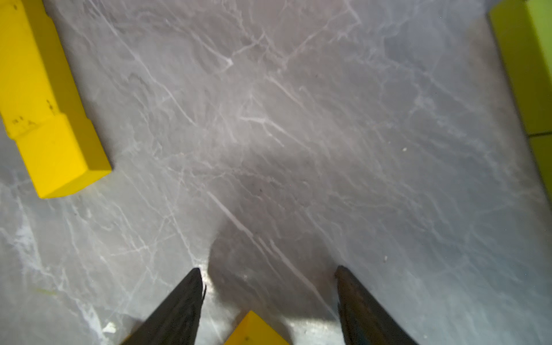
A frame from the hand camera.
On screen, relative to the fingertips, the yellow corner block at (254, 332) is lower.
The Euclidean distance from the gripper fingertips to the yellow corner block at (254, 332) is 25 millimeters.
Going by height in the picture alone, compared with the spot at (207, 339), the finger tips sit higher.
